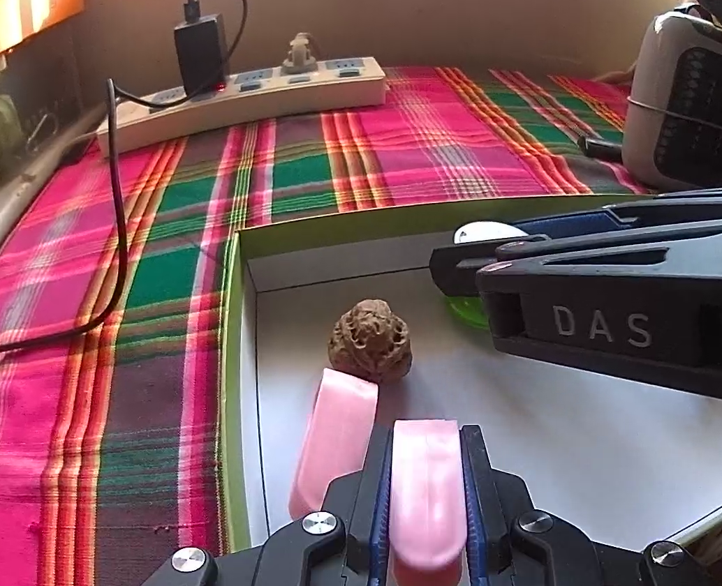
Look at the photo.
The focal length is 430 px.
From the carved walnut located at (369, 339), how far is the pink bar located at (332, 444)? Give it in m. Number only.
0.037
Along the viewing direction, how far away is the carved walnut located at (369, 339)? Give it in m. Number only.
0.135
In this picture, how far from the camera is the pink bar located at (332, 444)? Give it in m. Number only.
0.111
Checking: how far is pixel (112, 252) from my camera right now? Give it in m. Number only.
0.218
I need to know: is pixel (449, 345) nearer the camera than pixel (119, 573) is?
No.
How far does the camera sit from pixel (168, 169)? Give it in m. Number only.
0.285
